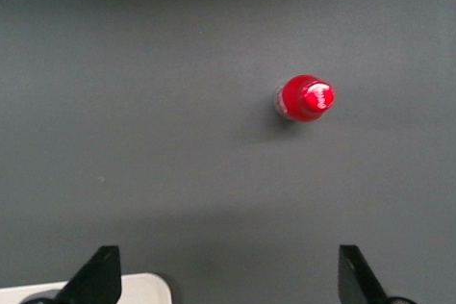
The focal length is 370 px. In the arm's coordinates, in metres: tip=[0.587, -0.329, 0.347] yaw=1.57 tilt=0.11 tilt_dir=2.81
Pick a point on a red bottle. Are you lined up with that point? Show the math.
Red bottle: at (305, 97)
Spot straight below the gripper: (234, 157)
Offset right in the image ≈ 0.072 m
Offset up in the image ≈ 0.073 m
Image right, in the arm's axes = (cos(yaw), sin(yaw)) = (cos(1.57), sin(1.57)) = (0.001, 1.000)
Image up, in the arm's axes = (-sin(yaw), cos(yaw)) = (-1.000, 0.001)
Move = offset right × image right + offset up × image up = 0.072 × (0.001, 1.000) + 0.073 × (-1.000, 0.001) = (-0.073, 0.072) m
Goal = tip + move = (0.587, -0.329) + (-0.073, 0.072) = (0.514, -0.257) m
Distance to move = √((-0.073)² + 0.072²) = 0.103 m
Lined up (within 0.02 m)? 0.103 ≥ 0.02, so no
